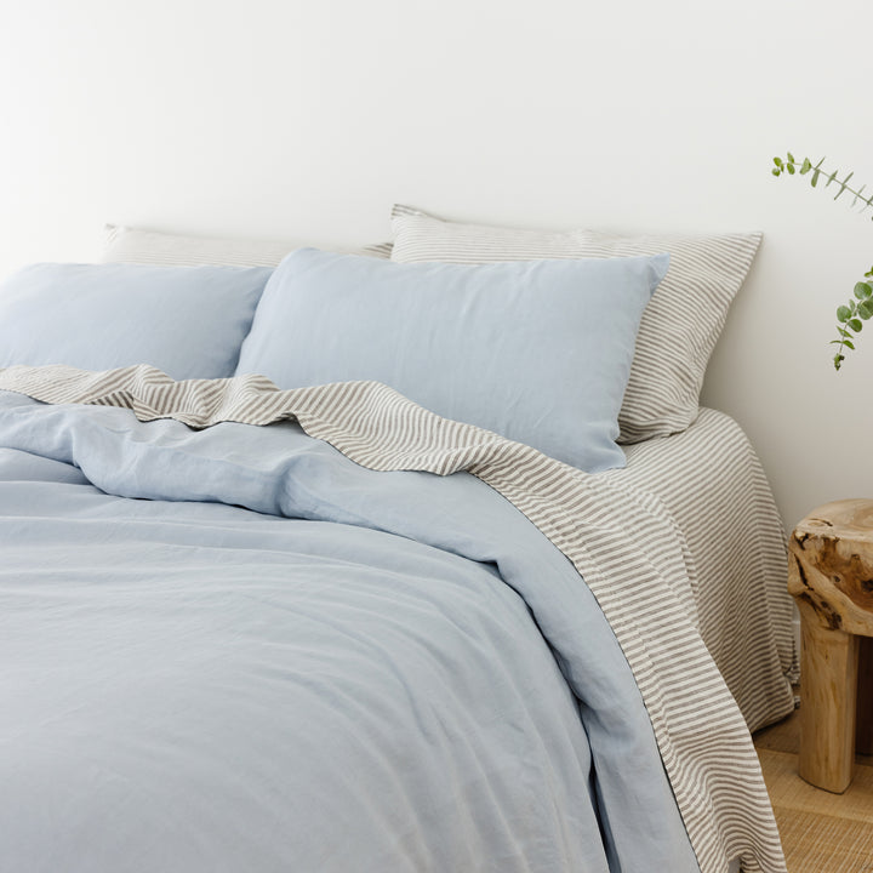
Prompt: Is the beige striped pillow at (665,319) nearer the camera than the point at (285,623), or is it the reverse?
A. the point at (285,623) B. the beige striped pillow at (665,319)
Response: A.

Prompt: Measure how far the light blue pillow at (466,340) and the beige striped pillow at (665,319) are from each other.
A. 0.19 m B. 0.40 m C. 0.83 m
Response: B.

Prompt: What distance is there between the point at (456,438) and the point at (591,206)?
A. 0.97 m B. 2.26 m C. 0.64 m D. 1.48 m
Response: A.

Prompt: Does the camera see the light blue pillow at (466,340) from a shorter distance than the point at (591,206)?
A. No B. Yes
Response: B.

Prompt: Please report the distance between the lens and the point at (766,569).
A. 0.62 m B. 6.40 m C. 1.35 m D. 2.94 m
Response: D.

